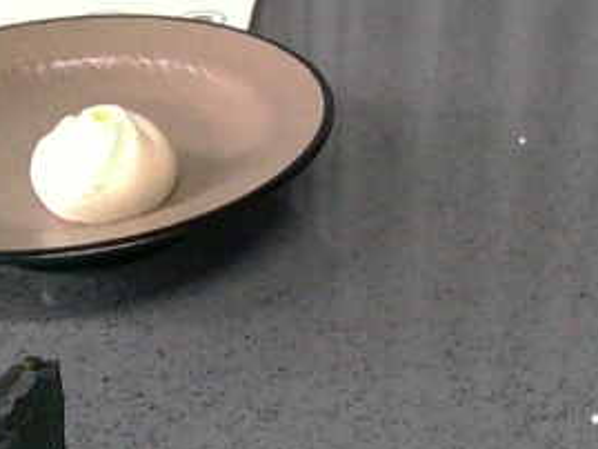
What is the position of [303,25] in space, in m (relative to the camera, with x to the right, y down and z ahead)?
(0.003, -0.139, 0.612)

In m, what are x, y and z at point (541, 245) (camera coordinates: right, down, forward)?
(0.105, 0.009, 0.380)

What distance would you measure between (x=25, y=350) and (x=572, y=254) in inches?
8.82

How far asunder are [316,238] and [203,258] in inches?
1.97

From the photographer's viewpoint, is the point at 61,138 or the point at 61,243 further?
the point at 61,138

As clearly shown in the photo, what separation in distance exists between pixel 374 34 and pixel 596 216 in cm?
24.9

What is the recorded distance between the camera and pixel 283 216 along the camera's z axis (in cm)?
40.4

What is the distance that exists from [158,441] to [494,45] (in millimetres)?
383

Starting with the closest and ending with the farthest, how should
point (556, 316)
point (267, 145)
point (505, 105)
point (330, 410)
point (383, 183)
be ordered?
point (330, 410)
point (556, 316)
point (267, 145)
point (383, 183)
point (505, 105)

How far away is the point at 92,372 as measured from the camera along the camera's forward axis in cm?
32.0

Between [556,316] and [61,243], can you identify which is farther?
[556,316]

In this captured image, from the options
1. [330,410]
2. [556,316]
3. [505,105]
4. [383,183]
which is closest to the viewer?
[330,410]

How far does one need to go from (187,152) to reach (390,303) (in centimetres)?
12.3

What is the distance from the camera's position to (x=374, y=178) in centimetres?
43.1

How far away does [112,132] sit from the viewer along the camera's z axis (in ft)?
1.15

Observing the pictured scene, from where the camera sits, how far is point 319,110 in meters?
0.39

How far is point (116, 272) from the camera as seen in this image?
370 millimetres

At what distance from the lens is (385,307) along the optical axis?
0.35m

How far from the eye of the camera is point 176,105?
1.451 ft

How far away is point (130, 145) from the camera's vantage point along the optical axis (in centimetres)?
35.1

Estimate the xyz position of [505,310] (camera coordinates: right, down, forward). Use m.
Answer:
(0.081, 0.033, 0.344)

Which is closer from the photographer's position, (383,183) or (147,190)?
(147,190)

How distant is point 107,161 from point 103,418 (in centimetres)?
10.0
